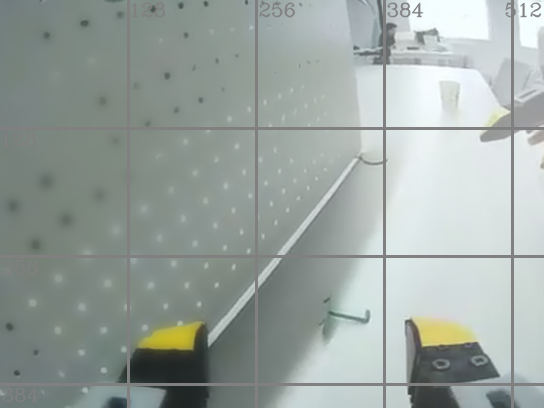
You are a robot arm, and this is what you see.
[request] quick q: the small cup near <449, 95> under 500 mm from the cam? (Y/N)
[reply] N.
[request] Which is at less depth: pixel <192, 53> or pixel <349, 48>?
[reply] Pixel <192, 53>.
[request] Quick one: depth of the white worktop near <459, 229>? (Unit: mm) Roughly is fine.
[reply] 295 mm.
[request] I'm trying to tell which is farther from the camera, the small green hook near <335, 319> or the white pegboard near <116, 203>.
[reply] The small green hook.
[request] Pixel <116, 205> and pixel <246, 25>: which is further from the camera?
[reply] Pixel <246, 25>.
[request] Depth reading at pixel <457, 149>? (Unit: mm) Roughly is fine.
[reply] 469 mm.
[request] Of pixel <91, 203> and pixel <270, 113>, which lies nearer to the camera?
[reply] Pixel <91, 203>.
